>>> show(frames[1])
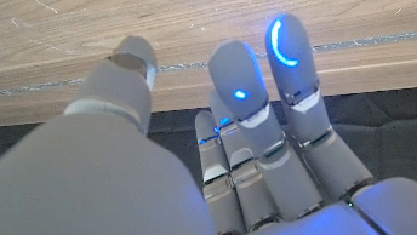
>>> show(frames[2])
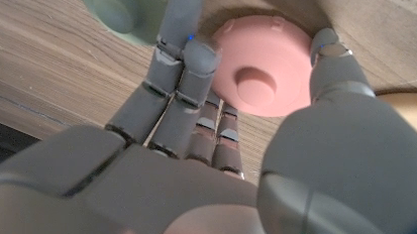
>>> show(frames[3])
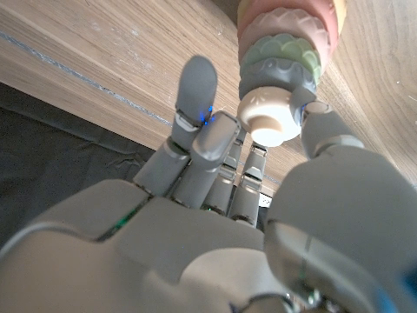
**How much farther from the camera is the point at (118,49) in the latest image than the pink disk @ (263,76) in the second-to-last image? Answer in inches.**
6.5 inches

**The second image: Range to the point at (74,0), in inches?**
6.8 inches

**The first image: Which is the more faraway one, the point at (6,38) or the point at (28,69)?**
the point at (28,69)

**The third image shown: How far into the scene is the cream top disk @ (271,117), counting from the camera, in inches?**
5.0 inches

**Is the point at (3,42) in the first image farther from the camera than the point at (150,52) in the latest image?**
yes

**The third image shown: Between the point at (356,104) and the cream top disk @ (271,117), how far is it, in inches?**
8.0 inches

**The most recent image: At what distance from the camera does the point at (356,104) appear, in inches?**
9.7 inches

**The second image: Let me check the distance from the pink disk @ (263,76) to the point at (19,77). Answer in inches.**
14.3 inches

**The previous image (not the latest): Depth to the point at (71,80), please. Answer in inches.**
11.3 inches

